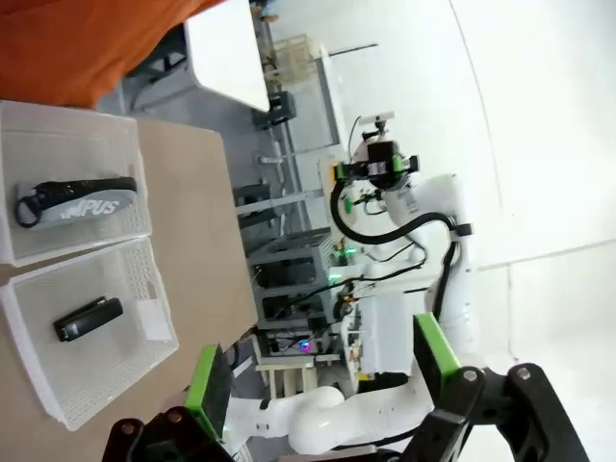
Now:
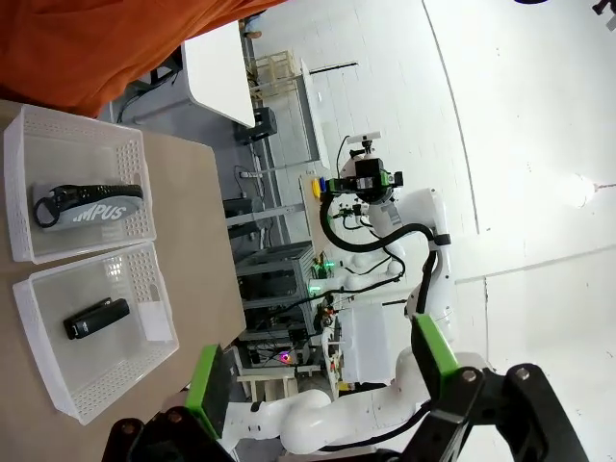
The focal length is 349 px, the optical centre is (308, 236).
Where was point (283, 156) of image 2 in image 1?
[303, 140]
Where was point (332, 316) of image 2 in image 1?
[352, 304]
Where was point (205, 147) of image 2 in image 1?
[212, 133]
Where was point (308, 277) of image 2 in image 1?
[327, 265]
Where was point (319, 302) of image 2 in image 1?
[338, 290]
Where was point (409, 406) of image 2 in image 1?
[424, 407]
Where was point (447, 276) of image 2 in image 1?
[467, 270]
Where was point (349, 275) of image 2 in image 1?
[370, 262]
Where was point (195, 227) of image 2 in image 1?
[201, 218]
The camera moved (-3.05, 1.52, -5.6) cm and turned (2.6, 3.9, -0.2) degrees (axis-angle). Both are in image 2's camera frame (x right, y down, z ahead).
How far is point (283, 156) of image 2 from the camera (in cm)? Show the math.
Match in image 1: (303, 140)
Lens distortion: small
Without the rotation = (303, 140) rotated by (-2.6, -3.9, 0.2) degrees = (280, 157)
Parallax in x = 280 - 283 = -3 px, too small to triangulate
Depth: about 447.3 cm
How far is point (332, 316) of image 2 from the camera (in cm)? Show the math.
Match in image 1: (352, 304)
Lens distortion: small
Without the rotation = (352, 304) rotated by (-2.6, -3.9, 0.2) degrees = (328, 320)
Parallax in x = 328 - 332 = -4 px, too small to triangulate
Depth: about 271.1 cm
